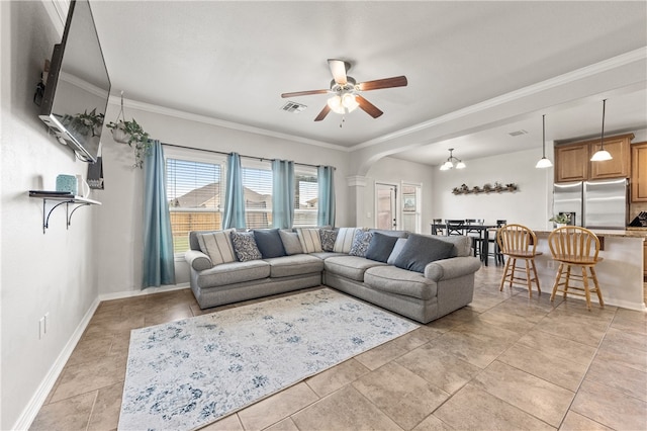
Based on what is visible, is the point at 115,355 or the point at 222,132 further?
the point at 222,132

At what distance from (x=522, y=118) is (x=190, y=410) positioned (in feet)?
15.4

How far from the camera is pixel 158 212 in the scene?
3795 mm

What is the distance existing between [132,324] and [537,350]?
393 cm

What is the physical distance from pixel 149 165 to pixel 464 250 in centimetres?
448

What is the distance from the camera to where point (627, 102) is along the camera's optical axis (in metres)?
3.73

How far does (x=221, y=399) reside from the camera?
165 centimetres

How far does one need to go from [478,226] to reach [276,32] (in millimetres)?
5607

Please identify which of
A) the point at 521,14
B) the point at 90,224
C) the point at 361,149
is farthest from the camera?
the point at 361,149

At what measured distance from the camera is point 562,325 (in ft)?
8.91

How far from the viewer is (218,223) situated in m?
4.52

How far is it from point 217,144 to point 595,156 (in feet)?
19.7

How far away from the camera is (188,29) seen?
7.45 feet

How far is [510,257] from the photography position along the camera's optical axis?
3.99m

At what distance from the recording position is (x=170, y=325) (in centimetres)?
274

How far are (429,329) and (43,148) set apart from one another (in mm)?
3477

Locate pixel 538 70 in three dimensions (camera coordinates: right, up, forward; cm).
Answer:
(238, 161, 287)

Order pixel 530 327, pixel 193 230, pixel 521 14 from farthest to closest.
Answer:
pixel 193 230, pixel 530 327, pixel 521 14

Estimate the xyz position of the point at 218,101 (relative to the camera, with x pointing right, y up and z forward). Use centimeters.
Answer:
(-149, 162, 369)

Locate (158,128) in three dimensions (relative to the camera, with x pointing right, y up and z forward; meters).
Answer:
(-2.50, 1.31, 3.90)

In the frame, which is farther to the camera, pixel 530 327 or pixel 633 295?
pixel 633 295

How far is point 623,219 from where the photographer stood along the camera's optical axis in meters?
4.71

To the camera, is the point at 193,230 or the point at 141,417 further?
the point at 193,230
